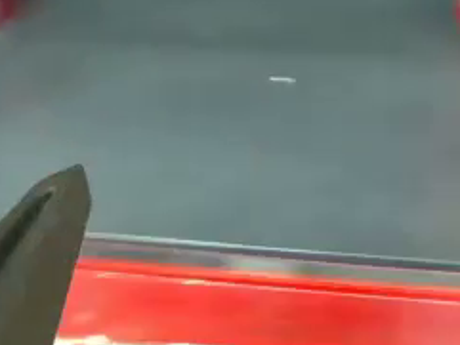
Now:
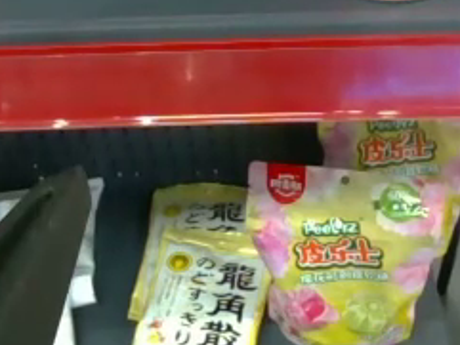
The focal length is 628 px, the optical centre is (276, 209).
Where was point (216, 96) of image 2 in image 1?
[330, 339]
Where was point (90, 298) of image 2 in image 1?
out of view
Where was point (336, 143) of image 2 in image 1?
hidden
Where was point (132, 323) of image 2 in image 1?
out of view
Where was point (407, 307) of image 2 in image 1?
out of view
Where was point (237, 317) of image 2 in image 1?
out of view
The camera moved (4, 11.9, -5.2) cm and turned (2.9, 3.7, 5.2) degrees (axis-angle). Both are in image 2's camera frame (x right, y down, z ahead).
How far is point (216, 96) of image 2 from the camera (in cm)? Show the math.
Same point in image 1: (330, 339)
Lens distortion: small
With the camera's turn undone = (330, 339) rotated by (-2.9, -3.7, -5.2) degrees = (303, 368)
Disparity in y = 368 - 96 = 272 px
Pixels from centre = 368 - 209 = 159 px
Depth = (focal length * move down - pixels from centre * move ahead) / disparity = (628 * 11.9 - 159 * (-5.2)) / 272 = (7473.2 - (-826.8)) / 272 = 8300 / 272 = 30.5 cm
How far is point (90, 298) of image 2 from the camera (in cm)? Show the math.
Same point in image 1: out of view, so can't triangulate
Estimated depth: about 67.2 cm
